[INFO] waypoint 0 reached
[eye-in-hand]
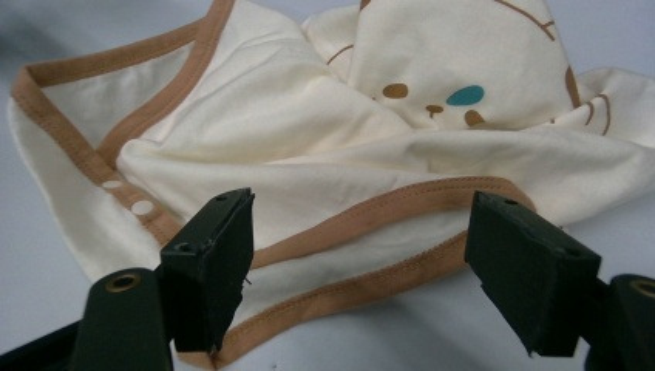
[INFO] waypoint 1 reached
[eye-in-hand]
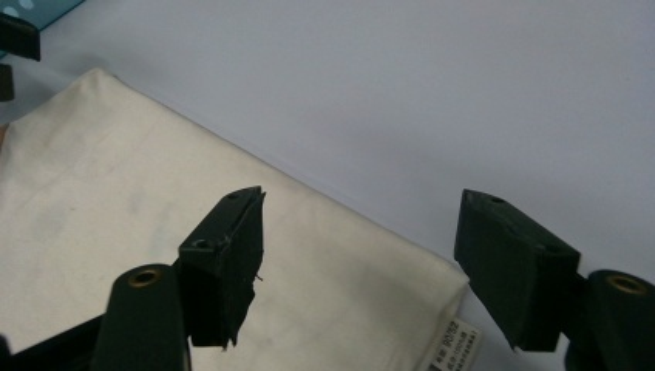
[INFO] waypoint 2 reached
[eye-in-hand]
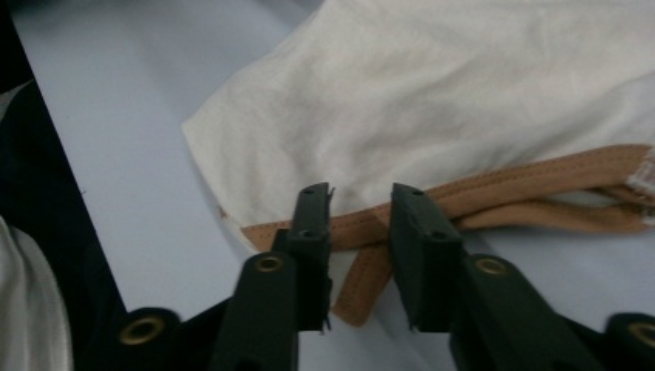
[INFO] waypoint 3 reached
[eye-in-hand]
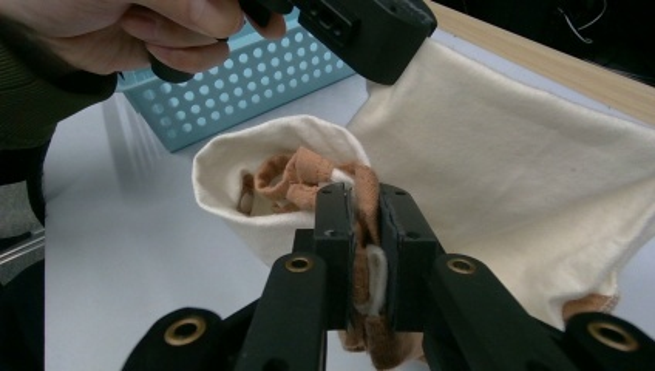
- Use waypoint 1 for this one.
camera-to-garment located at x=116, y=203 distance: 18.4 cm
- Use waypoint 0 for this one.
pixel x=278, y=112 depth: 15.3 cm
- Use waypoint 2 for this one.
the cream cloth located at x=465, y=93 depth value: 10.4 cm
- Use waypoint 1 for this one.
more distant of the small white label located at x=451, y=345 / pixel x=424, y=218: pixel x=424, y=218
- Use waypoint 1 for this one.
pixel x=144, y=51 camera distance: 26.2 cm
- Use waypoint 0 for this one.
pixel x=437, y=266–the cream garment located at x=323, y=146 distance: 7.0 cm
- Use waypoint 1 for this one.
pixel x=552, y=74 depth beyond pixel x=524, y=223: 9.6 cm
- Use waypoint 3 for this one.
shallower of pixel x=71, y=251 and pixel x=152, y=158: pixel x=71, y=251
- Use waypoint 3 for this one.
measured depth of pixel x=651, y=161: 9.0 cm
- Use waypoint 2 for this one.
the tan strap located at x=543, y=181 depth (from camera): 9.0 cm
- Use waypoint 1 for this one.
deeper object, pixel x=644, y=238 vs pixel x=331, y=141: pixel x=331, y=141
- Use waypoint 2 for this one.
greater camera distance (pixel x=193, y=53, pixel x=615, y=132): pixel x=193, y=53
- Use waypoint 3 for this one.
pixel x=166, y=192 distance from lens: 31.3 cm
